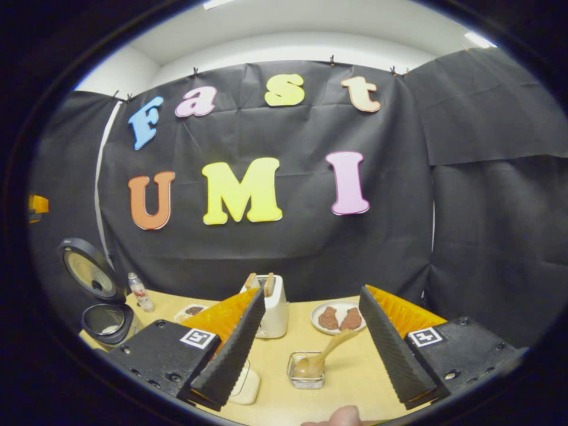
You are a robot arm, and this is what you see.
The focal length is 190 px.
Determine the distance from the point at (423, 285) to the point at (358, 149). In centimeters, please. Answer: 93.1 cm
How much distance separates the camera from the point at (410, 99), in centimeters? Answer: 75.8 cm
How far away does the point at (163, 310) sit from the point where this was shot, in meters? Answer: 0.586 m
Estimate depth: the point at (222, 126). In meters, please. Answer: 0.798 m
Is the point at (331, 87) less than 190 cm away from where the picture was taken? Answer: Yes
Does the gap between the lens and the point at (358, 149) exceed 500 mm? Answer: Yes
